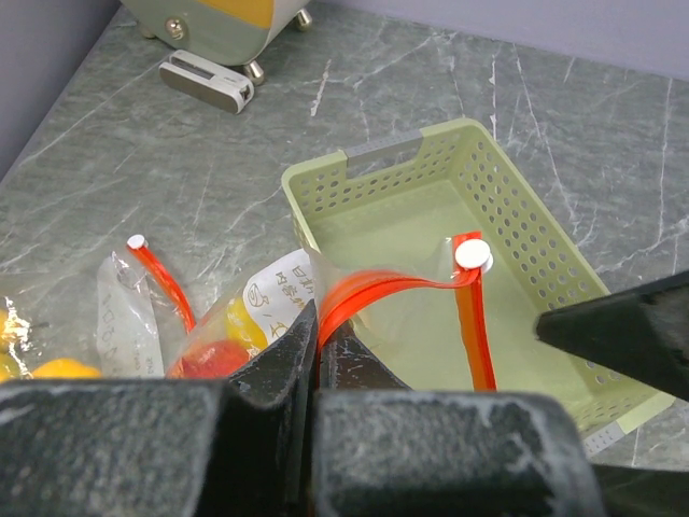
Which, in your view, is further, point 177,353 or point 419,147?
point 419,147

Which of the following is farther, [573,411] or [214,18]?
[214,18]

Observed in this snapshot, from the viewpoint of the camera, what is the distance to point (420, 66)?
1.851 ft

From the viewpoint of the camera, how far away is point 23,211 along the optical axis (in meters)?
0.402

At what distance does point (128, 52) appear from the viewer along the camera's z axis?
1.681ft

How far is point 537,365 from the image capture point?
39.0cm

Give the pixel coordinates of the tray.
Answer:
(354,162)

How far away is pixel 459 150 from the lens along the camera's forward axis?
43.5 cm

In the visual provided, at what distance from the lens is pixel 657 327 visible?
0.171 m

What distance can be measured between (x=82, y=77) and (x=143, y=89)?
7.2 centimetres

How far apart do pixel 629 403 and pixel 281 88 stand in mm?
476

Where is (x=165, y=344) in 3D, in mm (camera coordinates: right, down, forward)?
(-154, 71, 362)

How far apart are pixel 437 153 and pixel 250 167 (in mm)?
199

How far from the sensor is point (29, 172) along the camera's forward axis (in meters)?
0.422

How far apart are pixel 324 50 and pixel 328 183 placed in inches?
10.55

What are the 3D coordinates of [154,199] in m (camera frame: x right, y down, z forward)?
(-0.191, -0.062, 0.425)

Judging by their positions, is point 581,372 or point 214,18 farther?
point 214,18

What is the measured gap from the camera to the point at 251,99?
495mm
